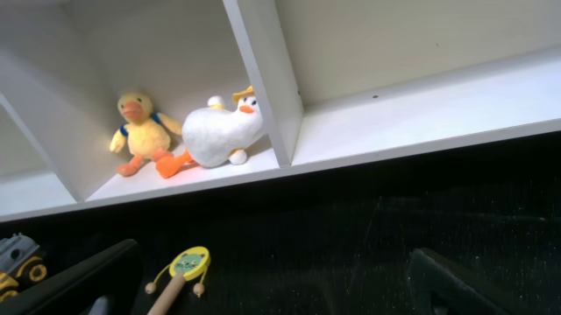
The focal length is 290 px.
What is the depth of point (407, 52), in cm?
42.8
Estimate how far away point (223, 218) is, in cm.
43.5
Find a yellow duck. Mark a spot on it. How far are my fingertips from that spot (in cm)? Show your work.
Where the fingertips would meet: pixel (279, 248), depth ≈ 9.9 cm
Yellow duck: pixel (145, 132), depth ≈ 45.2 cm
Forward = object depth − fingertip depth = 45.2 − 9.9 = 35.3 cm
Right of the fingertips ≈ -21.2 cm
Down from the fingertips ≈ -7.4 cm
Straight-line distance = √(forward² + right² + down²) = √(35.3² + (-21.2)² + (-7.4)²) = 41.8 cm
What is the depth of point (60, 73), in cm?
41.1
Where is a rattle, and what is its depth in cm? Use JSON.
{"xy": [189, 265], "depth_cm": 34.0}
